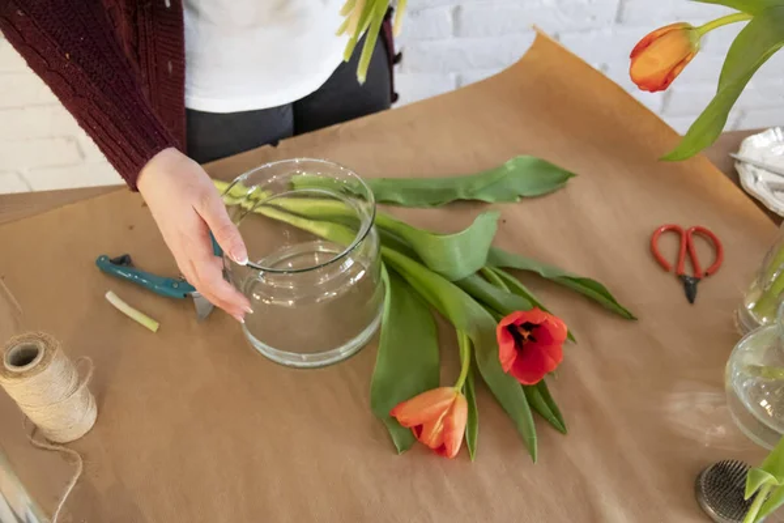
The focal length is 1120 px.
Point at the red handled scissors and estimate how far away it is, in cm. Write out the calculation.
Position in the image: (691, 255)
Edges: (667, 225), (704, 276)
Apparent size = sqrt((704 - 667)^2 + (276 - 225)^2) = 63 px
Actual size: about 6.9 cm
Distance = focal length * actual size / apparent size = 1120 * 6.9 / 63 = 122.7 cm
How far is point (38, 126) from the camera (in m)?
1.855
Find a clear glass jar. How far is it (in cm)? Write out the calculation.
Position in the image: (307, 260)
Edges: (292, 161), (323, 365)
Apparent size = sqrt((323 - 292)^2 + (365 - 161)^2) = 206 px
Actual size: about 21.3 cm
Distance = focal length * actual size / apparent size = 1120 * 21.3 / 206 = 115.8 cm
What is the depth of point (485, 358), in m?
1.109
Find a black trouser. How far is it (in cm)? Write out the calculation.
Position in the image: (297, 113)
Edges: (190, 149), (391, 76)
Apparent size = sqrt((391 - 190)^2 + (149 - 76)^2) = 214 px
Actual size: about 26.6 cm
Distance = focal length * actual size / apparent size = 1120 * 26.6 / 214 = 139.2 cm
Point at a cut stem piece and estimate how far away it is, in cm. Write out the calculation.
Position in the image: (132, 311)
Edges: (106, 294), (157, 330)
Apparent size = sqrt((157 - 106)^2 + (330 - 294)^2) = 62 px
Actual size: about 6.5 cm
Distance = focal length * actual size / apparent size = 1120 * 6.5 / 62 = 117.4 cm
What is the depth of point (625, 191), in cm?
129.5
